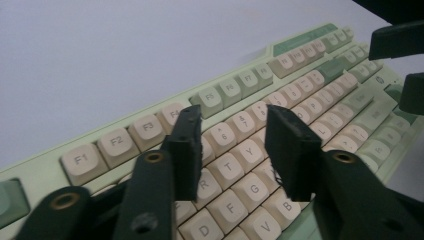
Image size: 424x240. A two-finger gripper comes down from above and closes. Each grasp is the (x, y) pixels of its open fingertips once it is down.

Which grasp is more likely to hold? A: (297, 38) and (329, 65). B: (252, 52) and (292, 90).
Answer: A

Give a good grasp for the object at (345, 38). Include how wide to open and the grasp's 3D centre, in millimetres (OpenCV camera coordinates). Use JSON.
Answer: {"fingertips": [[305, 38], [330, 61]], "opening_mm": 36, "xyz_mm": [109, -72, 221]}

